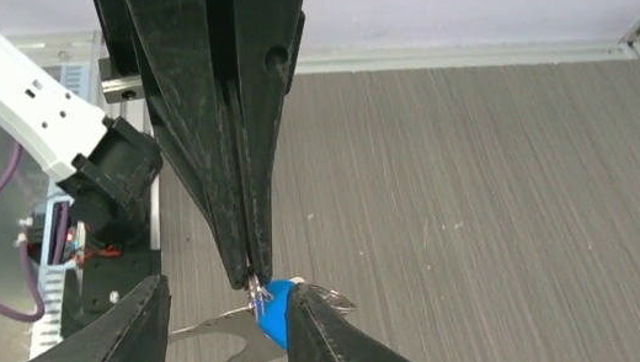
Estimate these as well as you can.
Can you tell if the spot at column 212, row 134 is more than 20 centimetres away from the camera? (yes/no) no
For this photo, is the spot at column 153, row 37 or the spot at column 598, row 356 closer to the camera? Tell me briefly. The nearer one is the spot at column 153, row 37.
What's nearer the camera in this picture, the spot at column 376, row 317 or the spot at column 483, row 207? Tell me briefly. The closer one is the spot at column 376, row 317.
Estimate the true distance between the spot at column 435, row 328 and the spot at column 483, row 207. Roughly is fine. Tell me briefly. roughly 17 centimetres
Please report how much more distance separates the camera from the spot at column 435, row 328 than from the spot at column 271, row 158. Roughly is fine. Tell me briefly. It's 37 centimetres farther away.
